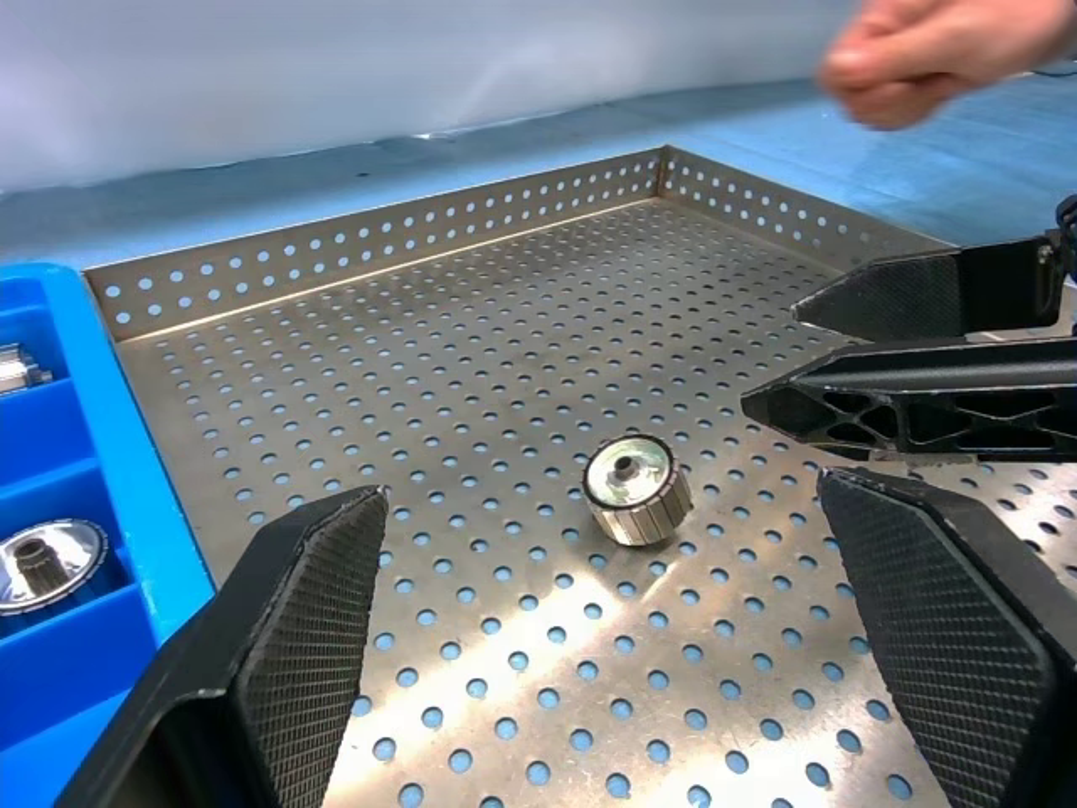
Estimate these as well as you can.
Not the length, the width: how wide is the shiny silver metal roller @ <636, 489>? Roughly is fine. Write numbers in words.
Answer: four centimetres
